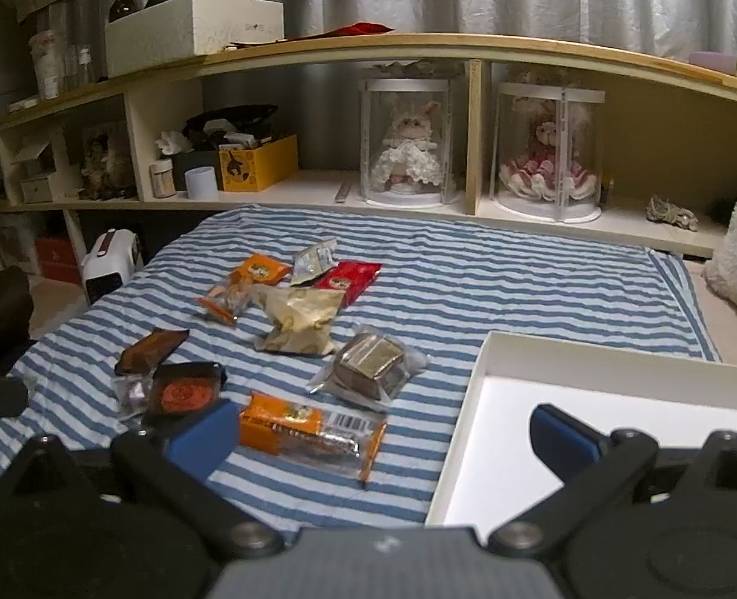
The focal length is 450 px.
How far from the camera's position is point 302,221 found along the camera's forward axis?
70.2cm

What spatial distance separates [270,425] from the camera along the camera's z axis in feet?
1.112

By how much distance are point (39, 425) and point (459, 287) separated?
0.490 m

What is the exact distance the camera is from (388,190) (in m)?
0.740

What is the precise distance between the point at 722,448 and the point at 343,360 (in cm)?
34.3

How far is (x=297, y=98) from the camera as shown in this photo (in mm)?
972

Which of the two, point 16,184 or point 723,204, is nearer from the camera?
point 723,204

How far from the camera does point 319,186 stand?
86.6cm

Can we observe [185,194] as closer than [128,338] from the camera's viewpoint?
No

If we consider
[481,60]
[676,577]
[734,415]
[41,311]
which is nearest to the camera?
[676,577]

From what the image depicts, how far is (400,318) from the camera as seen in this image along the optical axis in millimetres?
490

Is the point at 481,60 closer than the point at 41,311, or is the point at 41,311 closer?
the point at 481,60

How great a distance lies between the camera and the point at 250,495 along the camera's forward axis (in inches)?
12.18

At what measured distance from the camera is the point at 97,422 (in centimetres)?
35.5

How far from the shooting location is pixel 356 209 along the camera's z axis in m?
0.737

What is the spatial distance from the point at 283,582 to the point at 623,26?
100.3 cm

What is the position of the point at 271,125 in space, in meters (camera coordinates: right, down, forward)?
(-0.235, -0.418, 1.015)

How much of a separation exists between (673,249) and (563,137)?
9.92 inches

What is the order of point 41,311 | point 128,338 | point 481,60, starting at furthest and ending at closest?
1. point 41,311
2. point 481,60
3. point 128,338

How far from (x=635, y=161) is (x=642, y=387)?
603 mm

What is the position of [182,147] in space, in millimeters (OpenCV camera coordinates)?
(-408, -332, 888)

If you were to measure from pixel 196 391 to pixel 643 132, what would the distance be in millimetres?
882

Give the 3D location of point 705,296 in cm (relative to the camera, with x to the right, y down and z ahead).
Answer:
(47.4, -0.6, 50.7)
